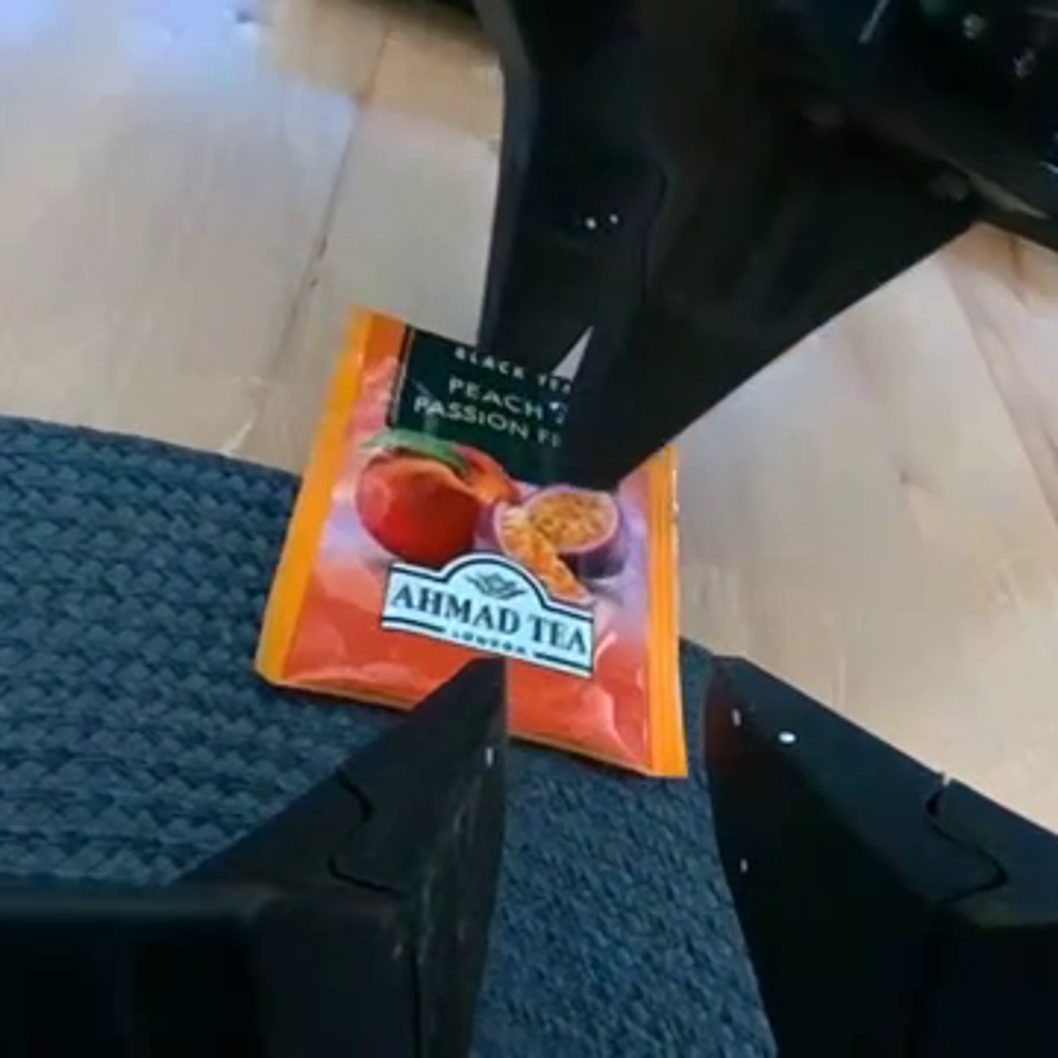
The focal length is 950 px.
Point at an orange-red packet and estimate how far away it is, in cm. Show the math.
Position in the image: (456, 559)
Edge pixels: (302, 492), (673, 583)
Span in pixels = √((673 - 302)² + (583 - 492)²) = 382 px
True span ≈ 6.5 cm
Distance from the camera = focal length · true span / span in pixels = 950 · 6.5 / 382 = 16.2 cm
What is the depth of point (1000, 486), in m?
0.235
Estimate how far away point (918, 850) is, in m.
0.064
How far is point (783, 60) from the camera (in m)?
0.113
